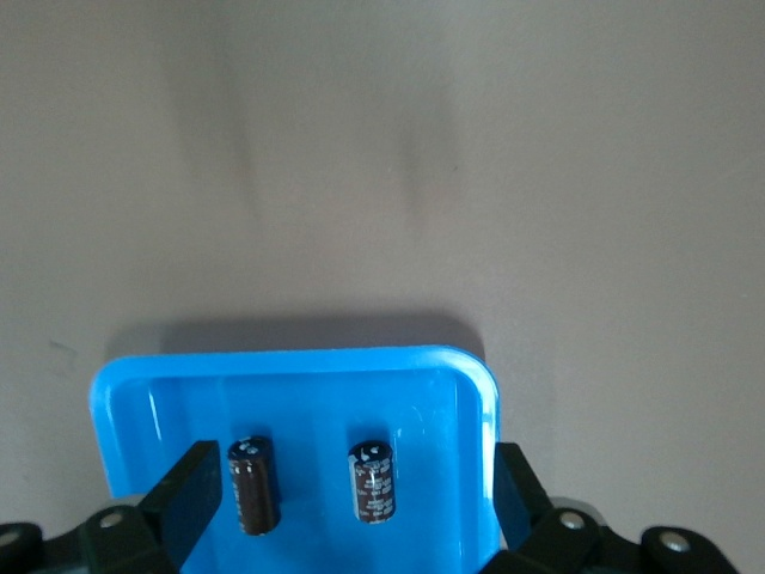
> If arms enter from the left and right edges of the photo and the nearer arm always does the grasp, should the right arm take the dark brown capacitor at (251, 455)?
no
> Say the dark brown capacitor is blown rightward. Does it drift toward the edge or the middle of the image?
the middle
